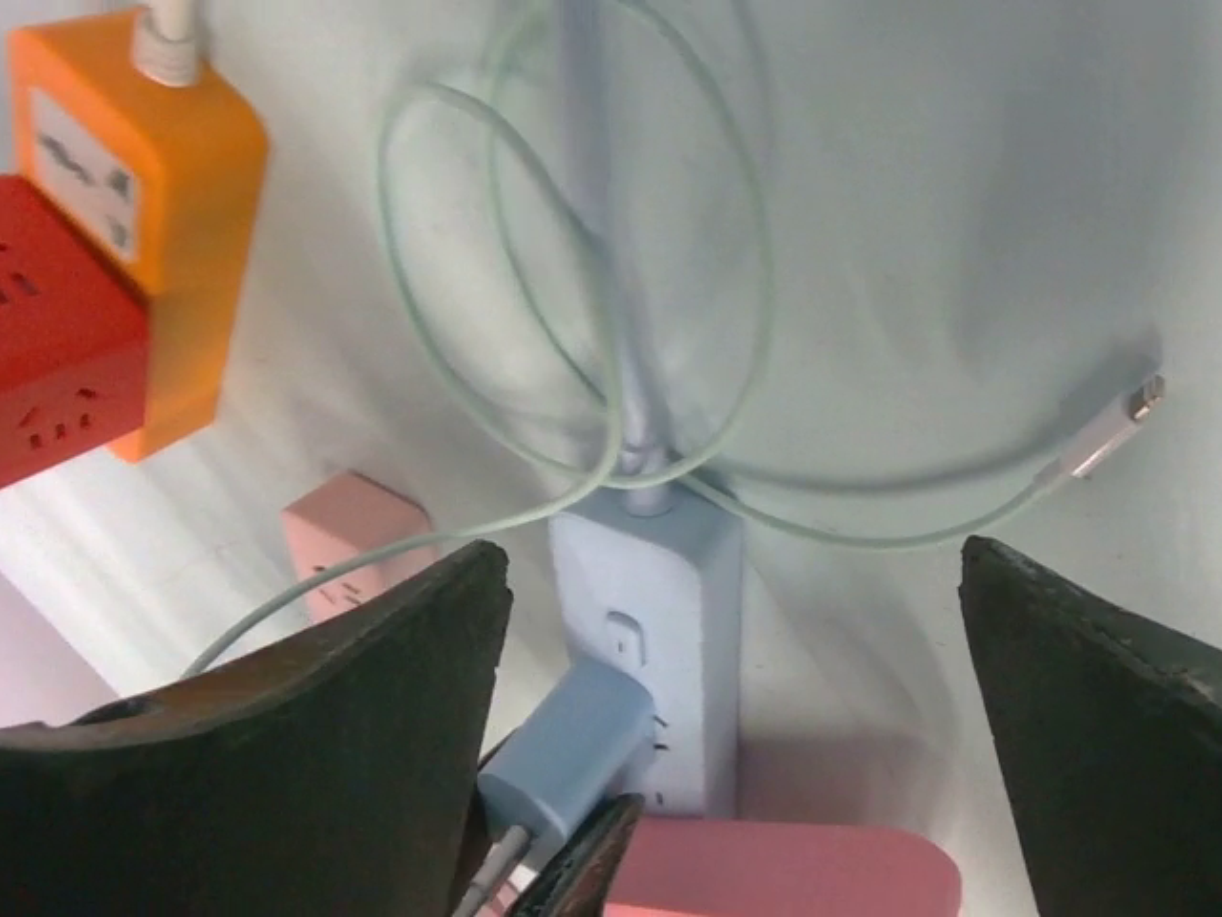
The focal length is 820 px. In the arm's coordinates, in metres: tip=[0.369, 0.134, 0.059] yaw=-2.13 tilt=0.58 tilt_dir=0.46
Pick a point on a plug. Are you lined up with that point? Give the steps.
Plug: pixel (35, 344)
Going straight down, the gripper lands at: (836, 435)
Error right in the image ≈ -0.191 m
Error up in the image ≈ 0.007 m
Image right, in the arm's axes = (cos(yaw), sin(yaw)) = (cos(-2.13), sin(-2.13)) = (-0.531, -0.848)
Image up, in the arm's axes = (-sin(yaw), cos(yaw)) = (0.848, -0.531)
Move = error right · image right + error up · image up = -0.191 · (-0.531, -0.848) + 0.007 · (0.848, -0.531) = (0.107, 0.158) m
Goal = tip + move = (0.369, 0.134) + (0.107, 0.158) = (0.476, 0.292) m
Length of the move = √(0.107² + 0.158²) = 0.191 m
Lined up (within 0.02 m)? 0.191 ≥ 0.02, so no
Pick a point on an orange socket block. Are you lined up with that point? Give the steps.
Orange socket block: pixel (142, 153)
Going straight down, the gripper lands at: (836, 435)
Error right in the image ≈ -0.167 m
Error up in the image ≈ 0.050 m
Image right, in the arm's axes = (cos(yaw), sin(yaw)) = (cos(-2.13), sin(-2.13)) = (-0.531, -0.848)
Image up, in the arm's axes = (-sin(yaw), cos(yaw)) = (0.848, -0.531)
Move = error right · image right + error up · image up = -0.167 · (-0.531, -0.848) + 0.050 · (0.848, -0.531) = (0.131, 0.115) m
Goal = tip + move = (0.369, 0.134) + (0.131, 0.115) = (0.500, 0.249) m
Length of the move = √(0.131² + 0.115²) = 0.174 m
Lined up (within 0.02 m)? 0.174 ≥ 0.02, so no
